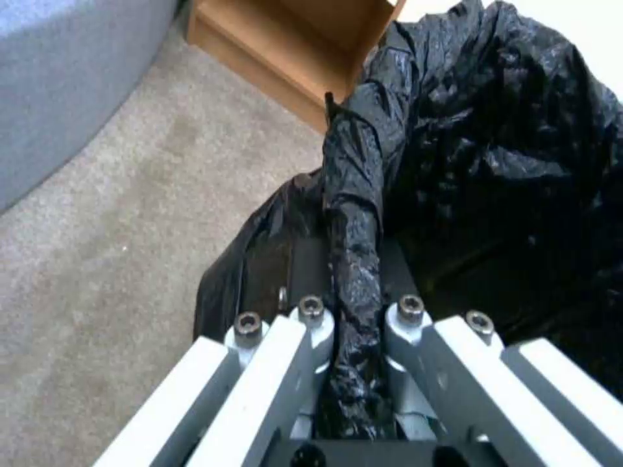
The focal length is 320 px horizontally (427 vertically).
Looking at this photo, what's the depth of the spot at (120, 226)? Tell me briefly.
Answer:
Roughly 44.4 cm.
Out of the spot at (144, 61) and the spot at (459, 176), which is closer in? Tell me briefly.
Answer:
Pretty sure it's the spot at (459, 176).
How far are the spot at (120, 226) and the spot at (459, 176) from each other? Tell me briefly.
Answer:
About 43.7 cm.
Tell me the distance from the viewpoint to the spot at (591, 95). Tell me briefly.
Answer:
Maybe 16.3 cm.
Guess how far the spot at (67, 336) is from the lens. Tell me briefly.
Answer:
Approximately 35.3 cm.
How far do you reckon the spot at (591, 95) is from the spot at (67, 336)? Tell me briefly.
Answer:
Looks like 48.1 cm.
